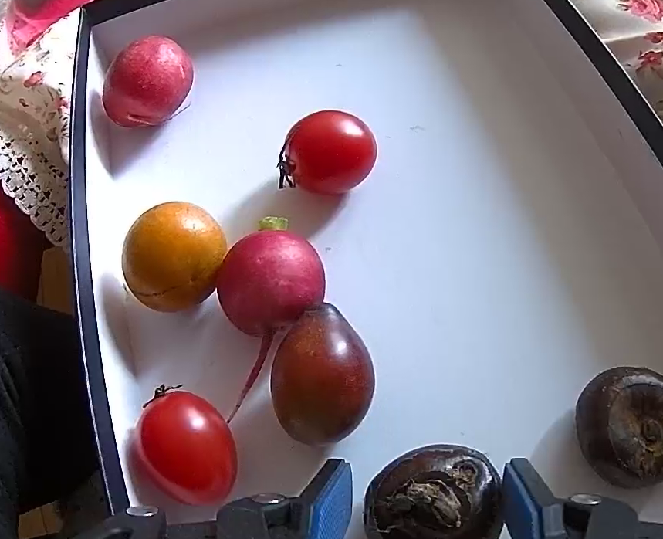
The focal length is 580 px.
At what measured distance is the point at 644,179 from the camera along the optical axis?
19.8cm

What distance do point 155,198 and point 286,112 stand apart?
66mm

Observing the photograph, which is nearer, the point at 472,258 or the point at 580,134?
the point at 472,258

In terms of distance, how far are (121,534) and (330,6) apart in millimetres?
261

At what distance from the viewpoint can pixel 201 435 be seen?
159 millimetres

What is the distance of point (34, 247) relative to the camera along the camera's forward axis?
14.56 inches

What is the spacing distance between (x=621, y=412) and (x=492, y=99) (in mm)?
146

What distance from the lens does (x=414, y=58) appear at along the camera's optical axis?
0.254 m

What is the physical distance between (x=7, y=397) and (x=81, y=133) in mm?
103

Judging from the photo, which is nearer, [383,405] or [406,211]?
[383,405]

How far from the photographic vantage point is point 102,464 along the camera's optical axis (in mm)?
144

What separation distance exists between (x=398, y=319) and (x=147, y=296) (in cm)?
8.5

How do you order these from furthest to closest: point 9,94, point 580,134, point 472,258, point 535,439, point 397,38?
point 9,94, point 397,38, point 580,134, point 472,258, point 535,439

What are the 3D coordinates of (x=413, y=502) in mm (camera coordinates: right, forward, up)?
(18, 123, -53)

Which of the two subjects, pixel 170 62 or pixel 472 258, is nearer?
pixel 472 258

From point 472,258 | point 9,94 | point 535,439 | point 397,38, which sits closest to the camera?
point 535,439

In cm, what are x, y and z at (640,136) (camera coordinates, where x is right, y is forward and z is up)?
(11.5, 19.5, 5.4)

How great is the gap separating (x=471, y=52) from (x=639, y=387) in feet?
0.563

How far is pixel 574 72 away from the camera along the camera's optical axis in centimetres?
22.5

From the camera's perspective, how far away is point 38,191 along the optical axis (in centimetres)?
35.8

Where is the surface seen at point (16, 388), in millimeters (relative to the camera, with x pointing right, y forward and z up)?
(-110, 174, -36)

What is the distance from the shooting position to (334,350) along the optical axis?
0.163 meters

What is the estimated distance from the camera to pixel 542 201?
21.2 cm
